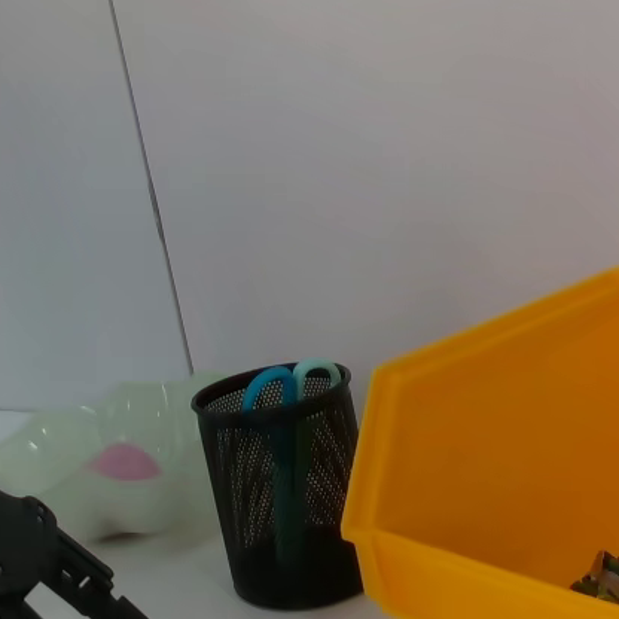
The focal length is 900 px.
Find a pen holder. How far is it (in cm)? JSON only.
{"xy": [278, 459], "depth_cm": 42.9}
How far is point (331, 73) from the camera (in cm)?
60.4
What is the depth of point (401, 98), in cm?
57.5
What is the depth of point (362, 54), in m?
0.58
